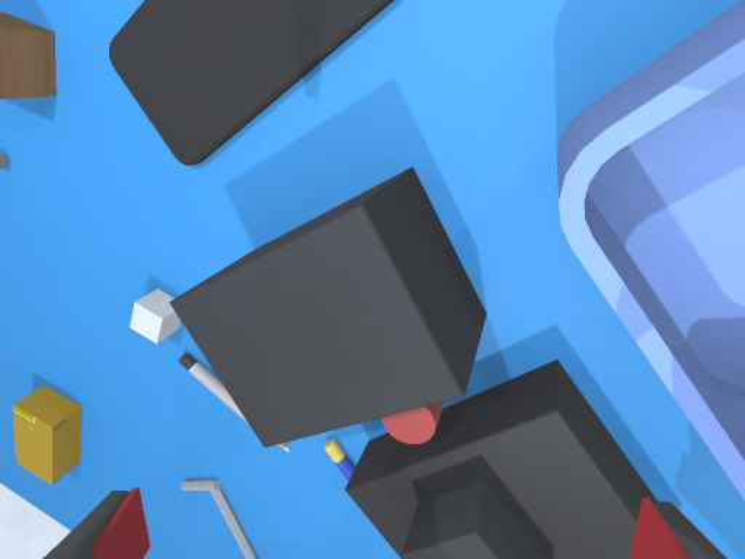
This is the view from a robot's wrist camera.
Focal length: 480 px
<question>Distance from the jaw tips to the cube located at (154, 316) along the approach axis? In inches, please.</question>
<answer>6.9 in</answer>
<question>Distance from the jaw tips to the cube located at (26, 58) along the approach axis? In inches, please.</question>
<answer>7.1 in</answer>
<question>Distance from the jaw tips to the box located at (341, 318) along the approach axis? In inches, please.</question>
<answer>3.2 in</answer>
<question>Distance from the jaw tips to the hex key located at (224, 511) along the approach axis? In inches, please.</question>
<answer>7.8 in</answer>
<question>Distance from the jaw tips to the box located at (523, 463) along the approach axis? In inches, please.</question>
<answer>3.8 in</answer>
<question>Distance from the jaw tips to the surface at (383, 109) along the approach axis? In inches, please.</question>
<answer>5.7 in</answer>
